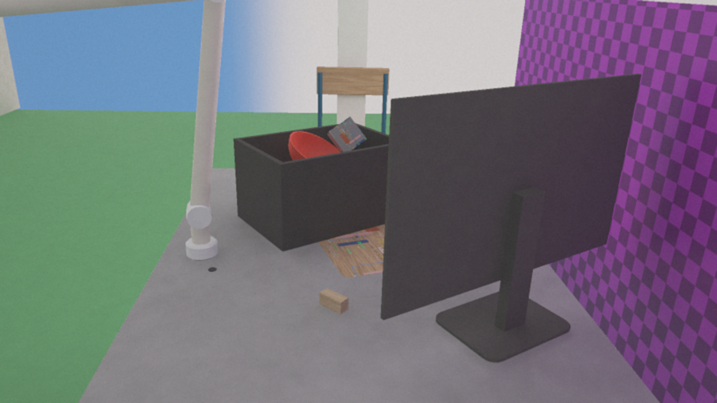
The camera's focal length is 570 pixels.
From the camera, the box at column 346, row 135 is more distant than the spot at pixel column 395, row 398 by 0.6 m.
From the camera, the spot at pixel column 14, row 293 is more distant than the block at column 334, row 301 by 1.4 m.
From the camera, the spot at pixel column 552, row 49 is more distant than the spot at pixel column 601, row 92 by 0.6 m.
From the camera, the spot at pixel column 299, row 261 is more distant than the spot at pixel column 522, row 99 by 0.4 m.
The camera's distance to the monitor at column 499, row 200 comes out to 1.0 m.
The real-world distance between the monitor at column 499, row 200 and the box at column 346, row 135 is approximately 0.6 m.
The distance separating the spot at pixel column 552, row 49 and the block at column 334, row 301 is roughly 1.0 m.
